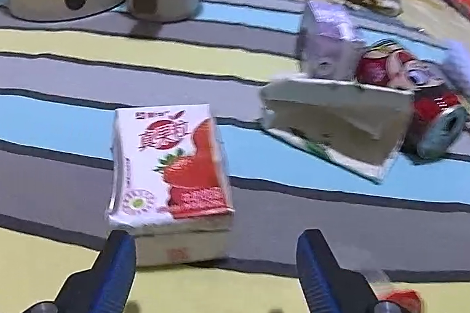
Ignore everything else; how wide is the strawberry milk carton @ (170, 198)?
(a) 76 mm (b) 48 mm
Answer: b
